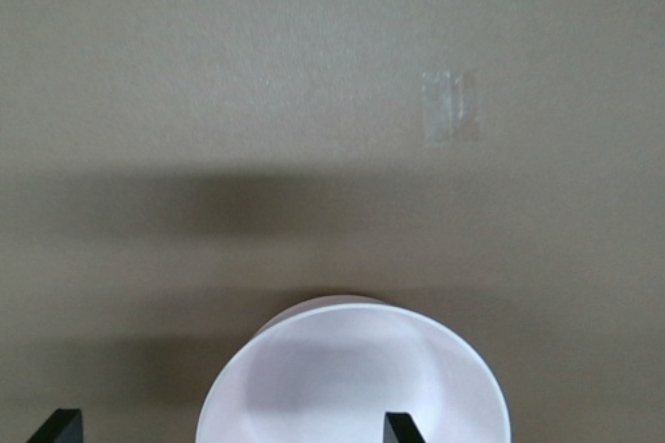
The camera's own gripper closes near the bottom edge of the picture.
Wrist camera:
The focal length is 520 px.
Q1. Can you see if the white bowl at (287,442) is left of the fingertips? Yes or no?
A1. No.

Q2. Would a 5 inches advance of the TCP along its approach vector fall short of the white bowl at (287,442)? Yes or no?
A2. No.

